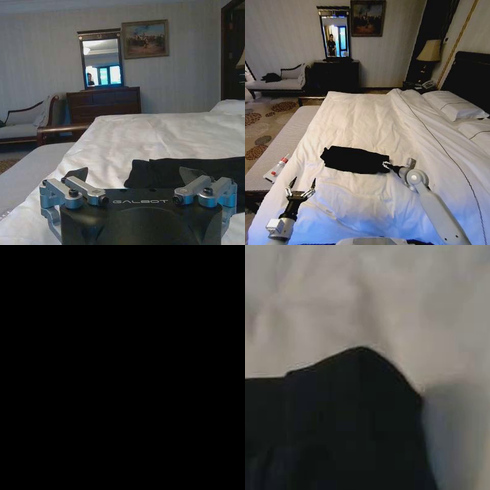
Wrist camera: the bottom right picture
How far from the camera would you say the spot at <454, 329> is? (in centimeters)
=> ~26.2 cm
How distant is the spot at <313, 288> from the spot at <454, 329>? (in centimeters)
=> ~12.2 cm
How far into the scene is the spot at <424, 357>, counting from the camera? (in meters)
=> ~0.263 m
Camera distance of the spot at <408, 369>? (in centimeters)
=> ~26.4 cm
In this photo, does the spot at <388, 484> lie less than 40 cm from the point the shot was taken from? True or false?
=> True
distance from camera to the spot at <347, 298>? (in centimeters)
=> ~32.1 cm
